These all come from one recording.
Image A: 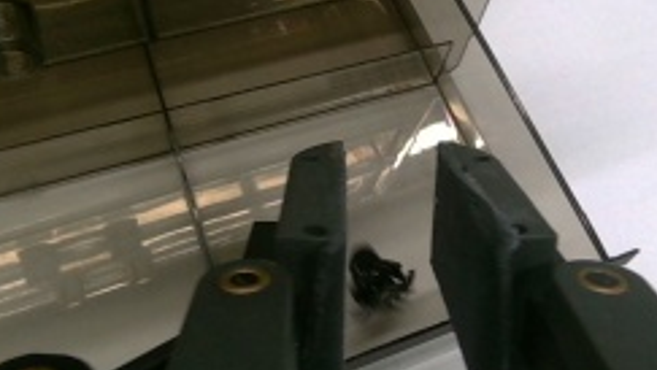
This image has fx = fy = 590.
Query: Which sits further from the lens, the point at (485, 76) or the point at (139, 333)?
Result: the point at (485, 76)
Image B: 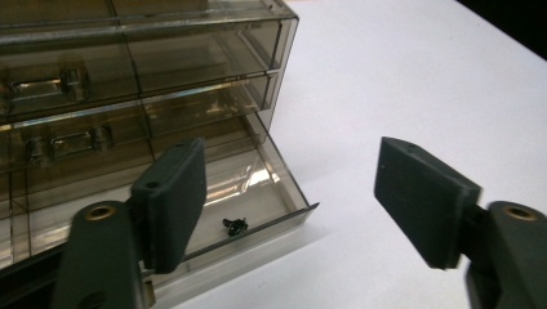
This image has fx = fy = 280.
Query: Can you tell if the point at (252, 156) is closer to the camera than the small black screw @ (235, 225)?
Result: no
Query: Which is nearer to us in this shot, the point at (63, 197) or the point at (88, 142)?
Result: the point at (88, 142)
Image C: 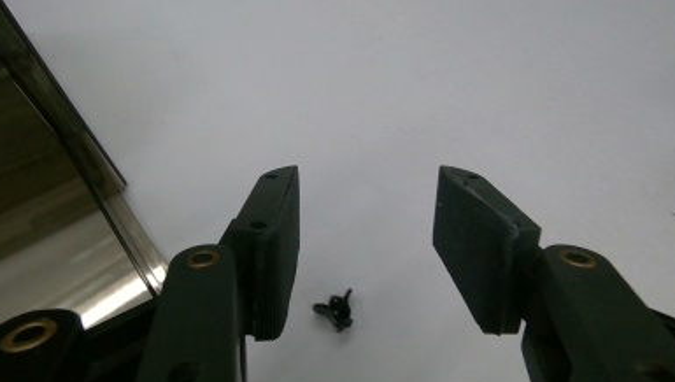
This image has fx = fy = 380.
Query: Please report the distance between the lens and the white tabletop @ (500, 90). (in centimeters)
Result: 22.5 cm
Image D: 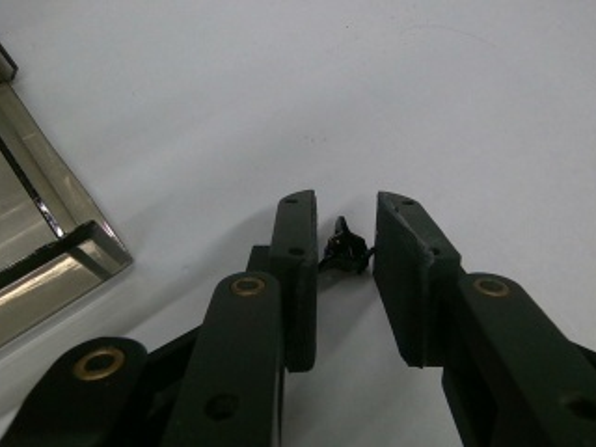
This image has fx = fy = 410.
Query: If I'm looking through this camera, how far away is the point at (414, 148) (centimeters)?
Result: 13.2 cm
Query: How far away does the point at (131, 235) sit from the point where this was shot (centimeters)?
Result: 11.1 cm
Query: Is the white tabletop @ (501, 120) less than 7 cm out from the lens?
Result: no
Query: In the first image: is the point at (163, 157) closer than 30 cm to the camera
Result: yes
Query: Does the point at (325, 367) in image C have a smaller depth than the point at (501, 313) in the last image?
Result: no
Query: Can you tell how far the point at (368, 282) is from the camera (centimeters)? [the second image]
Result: 17.4 cm
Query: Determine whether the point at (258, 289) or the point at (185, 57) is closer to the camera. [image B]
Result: the point at (185, 57)
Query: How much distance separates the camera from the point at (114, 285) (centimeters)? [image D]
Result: 10.6 cm
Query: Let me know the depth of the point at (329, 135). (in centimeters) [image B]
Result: 24.2 cm
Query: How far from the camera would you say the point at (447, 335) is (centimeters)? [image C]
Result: 14.6 cm
